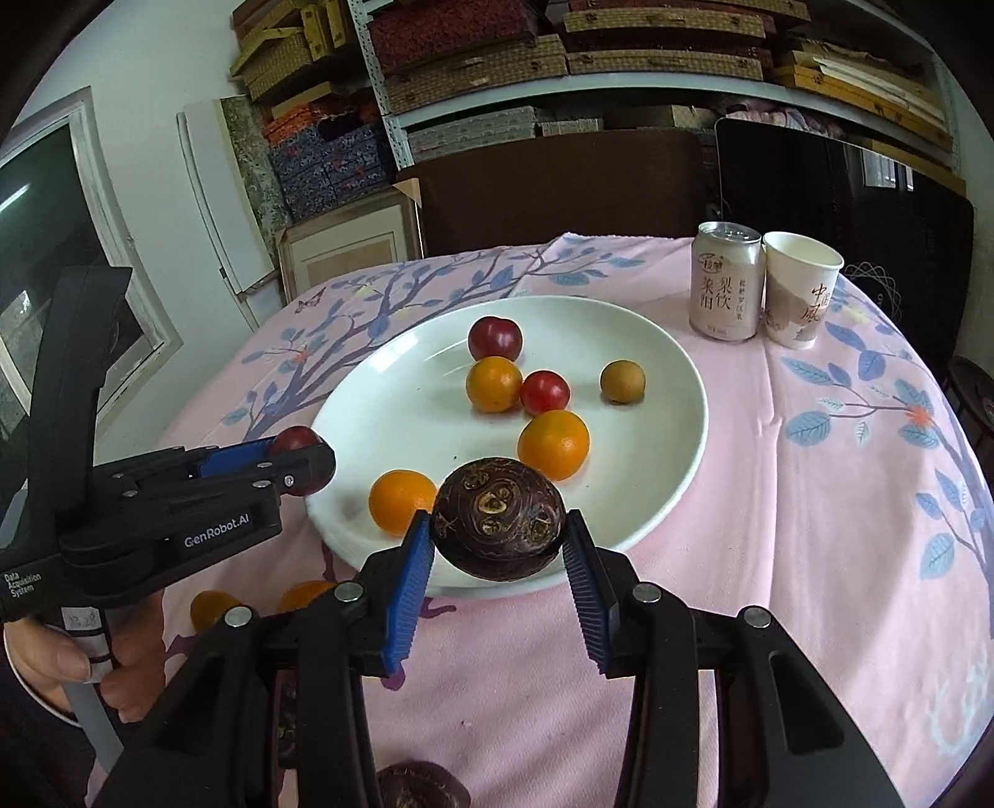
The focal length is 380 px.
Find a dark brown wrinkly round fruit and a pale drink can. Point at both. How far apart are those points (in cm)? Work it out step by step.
Dark brown wrinkly round fruit: pixel (499, 516), depth ≈ 11.0 cm
Pale drink can: pixel (727, 289), depth ≈ 24.5 cm
Offset in the image plane ≈ 21.9 cm
Depth offset = 24.5 - 11.0 = 13.5 cm
Total distance = √(offset in the image plane² + depth offset²) = √(21.9² + 13.5²) = 25.7 cm
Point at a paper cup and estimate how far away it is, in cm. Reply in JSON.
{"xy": [799, 289], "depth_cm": 21.2}
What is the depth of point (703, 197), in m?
0.778
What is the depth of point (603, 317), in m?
0.284
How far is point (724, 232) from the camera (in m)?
0.238
